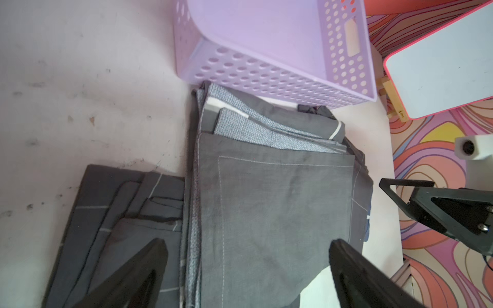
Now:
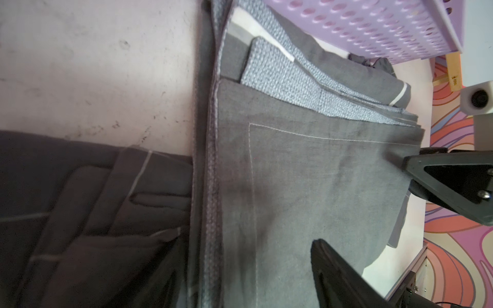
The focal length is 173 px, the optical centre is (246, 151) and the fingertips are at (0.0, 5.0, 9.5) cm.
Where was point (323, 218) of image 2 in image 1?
[278, 220]
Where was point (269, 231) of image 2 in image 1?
[233, 223]
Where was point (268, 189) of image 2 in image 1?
[232, 196]
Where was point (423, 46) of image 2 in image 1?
[345, 98]
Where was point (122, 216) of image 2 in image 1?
[145, 209]
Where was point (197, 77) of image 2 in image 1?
[188, 131]
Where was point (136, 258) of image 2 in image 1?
[152, 232]
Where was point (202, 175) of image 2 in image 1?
[190, 187]
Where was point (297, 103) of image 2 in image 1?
[254, 142]
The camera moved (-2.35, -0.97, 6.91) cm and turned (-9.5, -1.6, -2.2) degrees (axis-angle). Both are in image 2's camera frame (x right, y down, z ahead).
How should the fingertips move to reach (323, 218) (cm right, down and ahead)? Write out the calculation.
Same point in image 1: (278, 220)
Lens distortion: small
With the camera's turn undone = (278, 220) rotated by (9.5, 1.6, 2.2) degrees = (279, 190)
Shift in x = 279 - 323 = -44 px
Pixels from centre = 279 - 246 = 33 px
Depth = (focal length × move right - pixels from centre × move ahead) / shift = (173 × (-2.35) - 33 × 6.91) / (-44) = (-406.55 - 228.03) / (-44) = -634.58 / (-44) = 14.4 cm
Right of the camera ≈ 6.4 cm
Down from the camera ≈ 5.2 cm
From the fingertips = (right, down, depth) - fingertips = (6.4, 5.2, 14.4) - (0.0, 5.0, 9.5) = (6.4, 0.2, 4.9) cm
Between the fingers? no
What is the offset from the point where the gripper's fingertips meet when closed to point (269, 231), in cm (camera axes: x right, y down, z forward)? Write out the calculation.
Same point in image 1: (233, 223)
Lens distortion: small
With the camera's turn undone = (233, 223) rotated by (9.5, 1.6, 2.2) degrees = (236, 191)
Shift in y = 191 - 231 = -40 px
Pixels from centre = 191 - 151 = 40 px
Depth = (focal length × move down - pixels from centre × move ahead) / shift = (173 × (-0.97) - 40 × 6.91) / (-40) = (-167.81 - 276.4) / (-40) = -444.21 / (-40) = 11.1 cm
Right of the camera ≈ 1.5 cm
Down from the camera ≈ 4.8 cm
From the fingertips = (right, down, depth) - fingertips = (1.5, 4.8, 11.1) - (0.0, 5.0, 9.5) = (1.5, -0.2, 1.6) cm
Between the fingers? no
